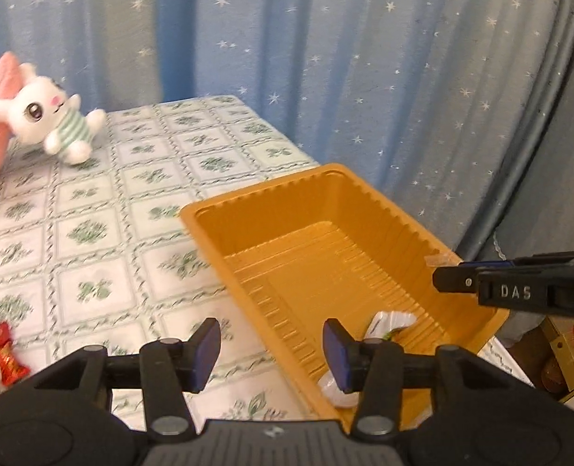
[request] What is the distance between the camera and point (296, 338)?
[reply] roughly 31.6 centimetres
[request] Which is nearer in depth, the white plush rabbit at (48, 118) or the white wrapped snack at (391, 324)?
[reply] the white wrapped snack
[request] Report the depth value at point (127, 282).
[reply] roughly 33.2 centimetres
